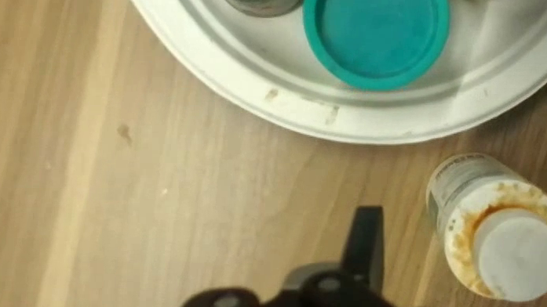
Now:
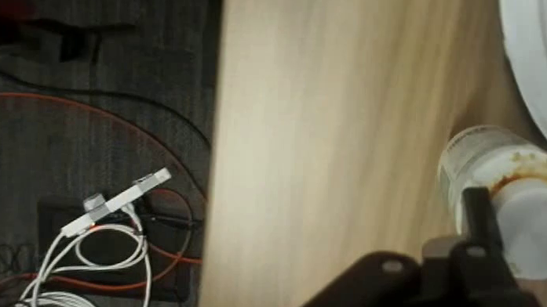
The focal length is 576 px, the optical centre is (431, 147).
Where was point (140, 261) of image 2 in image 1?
hidden
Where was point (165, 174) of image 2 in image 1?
hidden
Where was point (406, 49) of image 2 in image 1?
out of view
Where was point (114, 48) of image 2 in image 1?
hidden
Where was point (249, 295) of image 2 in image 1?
out of view
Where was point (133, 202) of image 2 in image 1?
hidden
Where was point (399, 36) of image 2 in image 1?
out of view
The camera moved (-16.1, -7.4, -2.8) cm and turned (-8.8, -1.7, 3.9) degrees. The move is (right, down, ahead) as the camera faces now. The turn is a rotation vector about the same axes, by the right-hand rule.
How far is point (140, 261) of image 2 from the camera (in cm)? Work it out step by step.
Match in image 1: hidden, so can't triangulate
Depth ≈ 140.0 cm
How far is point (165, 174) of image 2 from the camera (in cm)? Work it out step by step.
Match in image 1: hidden, so can't triangulate
Depth ≈ 133.3 cm
